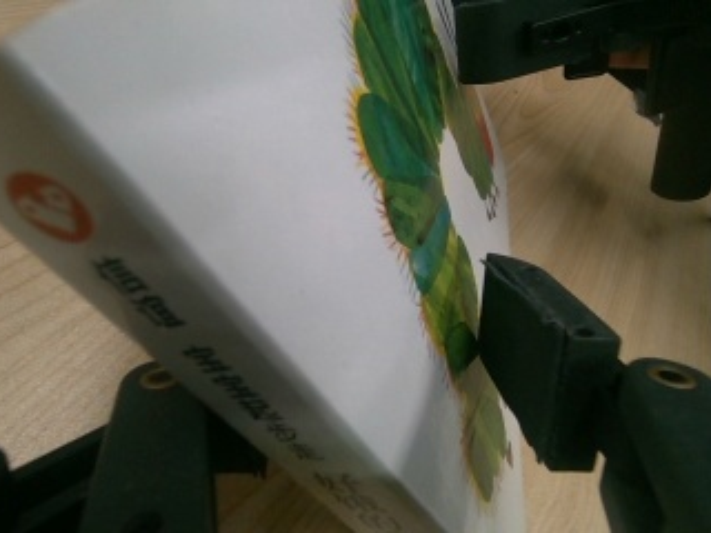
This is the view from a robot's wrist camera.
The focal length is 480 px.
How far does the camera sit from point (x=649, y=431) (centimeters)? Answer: 5.9 centimeters
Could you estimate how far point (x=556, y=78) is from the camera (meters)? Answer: 0.354 meters
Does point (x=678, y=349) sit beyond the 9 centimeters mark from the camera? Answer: yes
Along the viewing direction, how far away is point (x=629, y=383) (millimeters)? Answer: 66 millimeters
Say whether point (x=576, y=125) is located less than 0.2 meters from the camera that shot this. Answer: no
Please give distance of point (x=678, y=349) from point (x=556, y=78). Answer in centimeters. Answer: 22.3 centimeters
